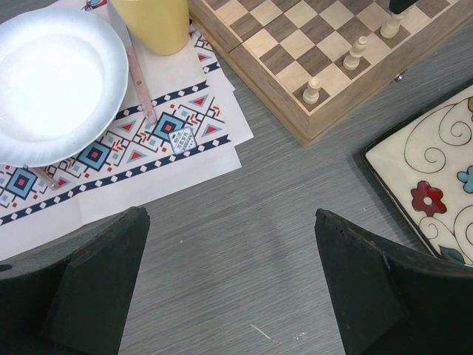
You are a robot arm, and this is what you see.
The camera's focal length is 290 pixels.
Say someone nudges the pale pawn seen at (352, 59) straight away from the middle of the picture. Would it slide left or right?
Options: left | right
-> right
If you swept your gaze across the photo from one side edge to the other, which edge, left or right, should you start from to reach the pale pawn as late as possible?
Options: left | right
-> left
